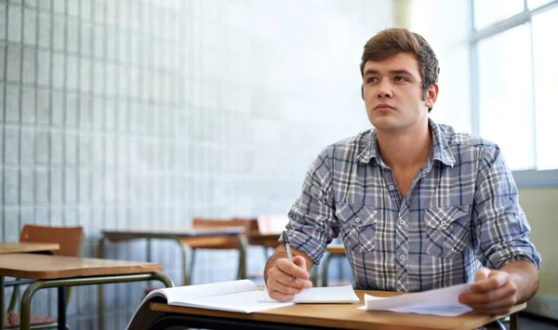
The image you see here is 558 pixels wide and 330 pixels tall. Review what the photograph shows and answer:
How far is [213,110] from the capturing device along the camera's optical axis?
4953mm

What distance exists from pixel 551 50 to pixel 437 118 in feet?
4.77

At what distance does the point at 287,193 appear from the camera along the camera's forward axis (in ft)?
18.3

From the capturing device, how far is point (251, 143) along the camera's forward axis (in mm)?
5238

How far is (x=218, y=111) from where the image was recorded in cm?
499

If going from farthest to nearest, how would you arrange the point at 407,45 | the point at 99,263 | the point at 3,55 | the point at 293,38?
the point at 293,38
the point at 3,55
the point at 99,263
the point at 407,45

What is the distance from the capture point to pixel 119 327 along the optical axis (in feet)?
13.9

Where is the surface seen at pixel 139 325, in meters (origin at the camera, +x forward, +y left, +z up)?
(1.21, 0.28, -0.32)

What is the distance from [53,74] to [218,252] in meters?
1.92

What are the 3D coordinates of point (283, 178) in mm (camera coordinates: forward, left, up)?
(5516, -38, -126)

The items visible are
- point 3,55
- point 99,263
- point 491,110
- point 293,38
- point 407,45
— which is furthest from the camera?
point 293,38

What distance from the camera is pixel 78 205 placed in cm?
404

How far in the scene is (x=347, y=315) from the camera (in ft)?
3.26

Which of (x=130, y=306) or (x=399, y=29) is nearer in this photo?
(x=399, y=29)

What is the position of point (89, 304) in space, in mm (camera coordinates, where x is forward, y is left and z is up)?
(4066, 1257, -926)

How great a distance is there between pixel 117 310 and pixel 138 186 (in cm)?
87

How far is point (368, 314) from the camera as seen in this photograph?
1.01 meters

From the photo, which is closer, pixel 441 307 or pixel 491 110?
pixel 441 307

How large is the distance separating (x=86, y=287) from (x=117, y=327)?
15.6 inches

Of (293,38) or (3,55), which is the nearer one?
(3,55)

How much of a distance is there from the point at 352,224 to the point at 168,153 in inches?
127

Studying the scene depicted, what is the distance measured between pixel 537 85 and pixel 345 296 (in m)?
3.46

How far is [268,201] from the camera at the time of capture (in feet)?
17.7
